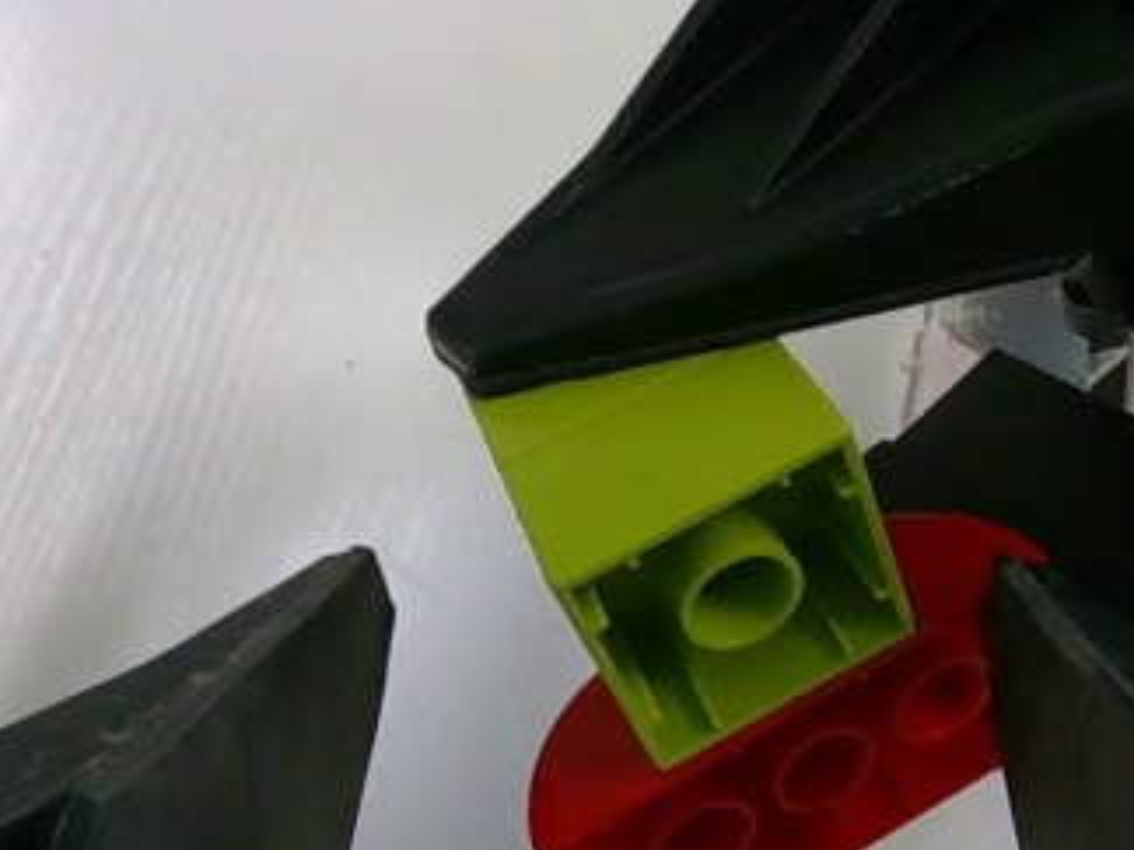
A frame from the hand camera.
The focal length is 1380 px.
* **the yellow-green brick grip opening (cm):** 3.1
